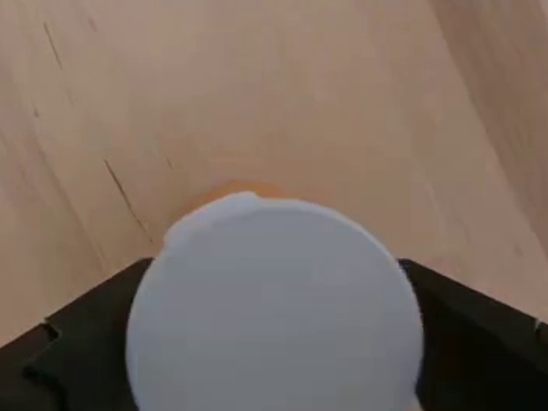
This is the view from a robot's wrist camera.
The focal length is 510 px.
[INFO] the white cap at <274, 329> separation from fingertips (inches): 1.5
